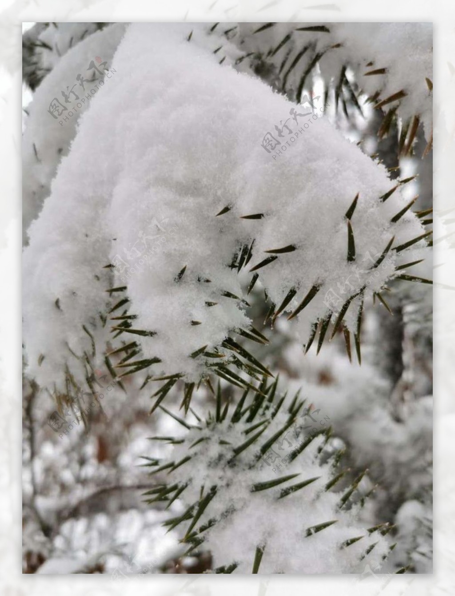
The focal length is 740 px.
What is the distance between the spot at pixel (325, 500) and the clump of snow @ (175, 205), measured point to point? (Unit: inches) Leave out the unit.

10.4

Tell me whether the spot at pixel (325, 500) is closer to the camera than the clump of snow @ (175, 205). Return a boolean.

false

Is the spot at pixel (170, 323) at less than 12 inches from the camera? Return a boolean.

false

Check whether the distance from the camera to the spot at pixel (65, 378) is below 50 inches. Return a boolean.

true

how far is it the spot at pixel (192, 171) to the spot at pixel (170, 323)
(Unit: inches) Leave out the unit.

3.7

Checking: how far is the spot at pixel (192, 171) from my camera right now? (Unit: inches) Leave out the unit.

17.4

